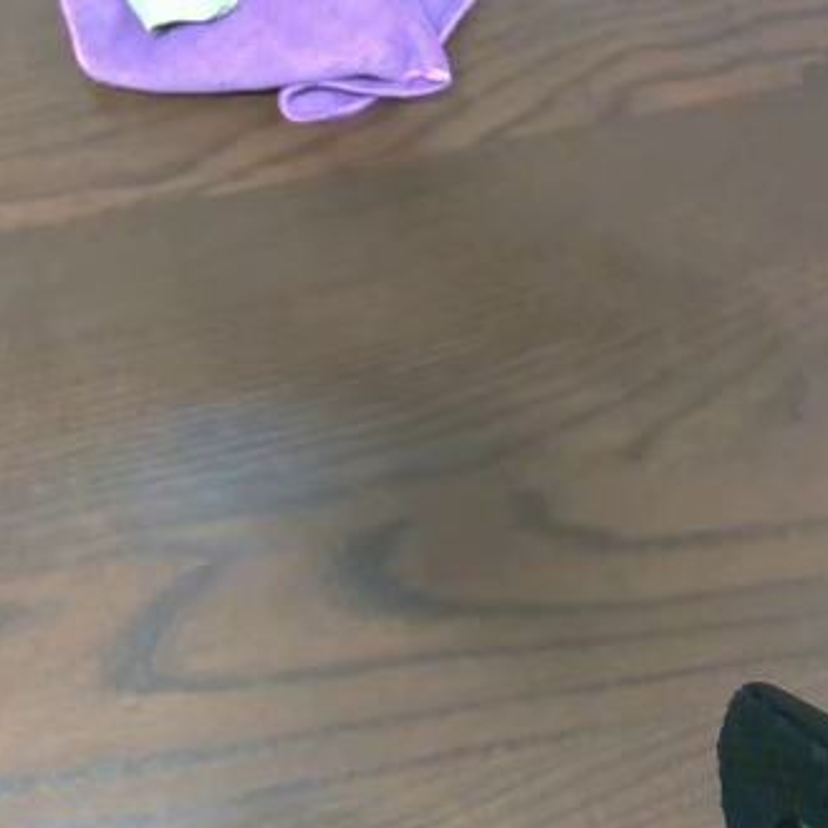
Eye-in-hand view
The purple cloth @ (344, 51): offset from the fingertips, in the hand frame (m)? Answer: 0.013 metres right / 0.082 metres up / 0.354 metres forward
